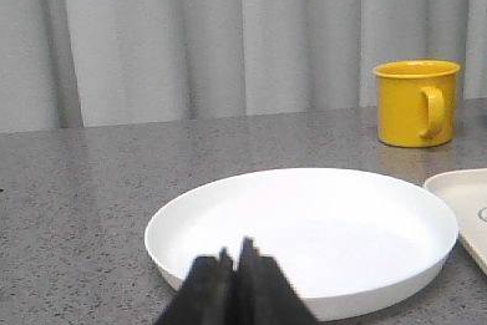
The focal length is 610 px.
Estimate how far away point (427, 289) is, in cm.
32.3
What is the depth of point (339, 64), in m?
0.713
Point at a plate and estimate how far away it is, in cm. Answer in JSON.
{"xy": [356, 238], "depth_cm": 38.3}
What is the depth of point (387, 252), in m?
0.363
